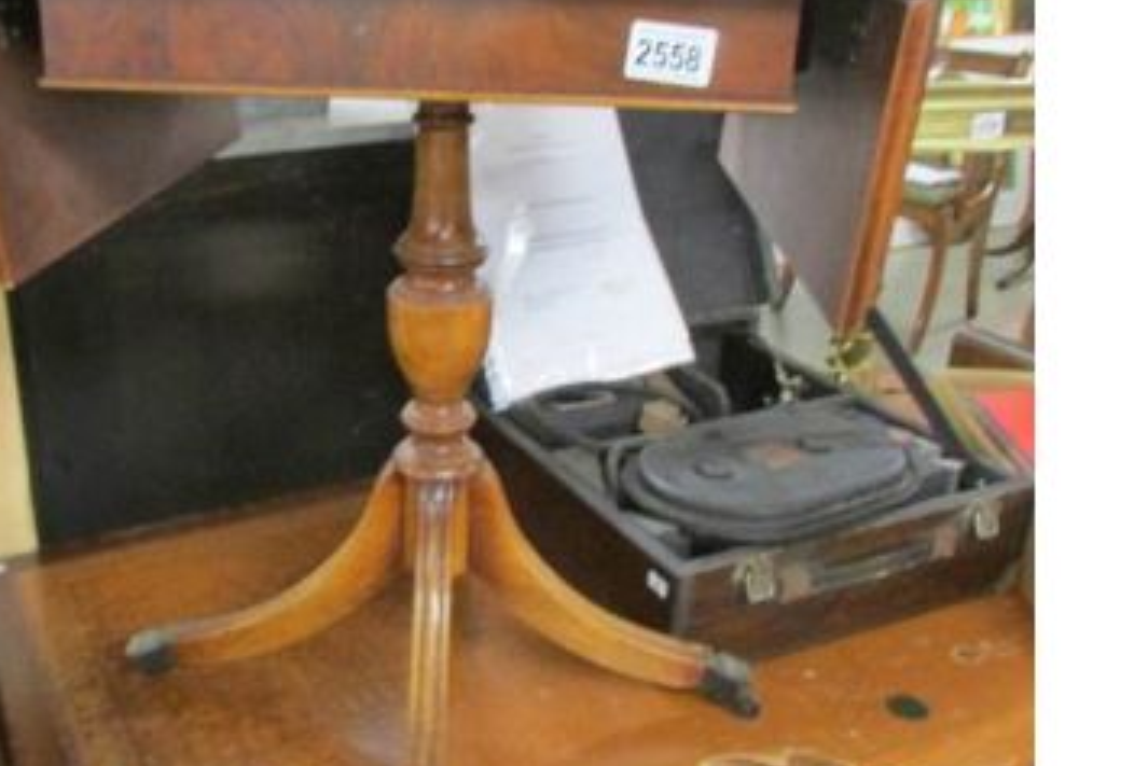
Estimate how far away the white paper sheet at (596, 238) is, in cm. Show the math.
Endpoints: (577, 106), (577, 386)
True size ≈ 27.5 cm
Apparent size = 386 - 106 = 280 px
Focal length ≈ 1160 px
Distance from the camera = focal length · true size / apparent size = 1160 · 27.5 / 280 = 113.9 cm
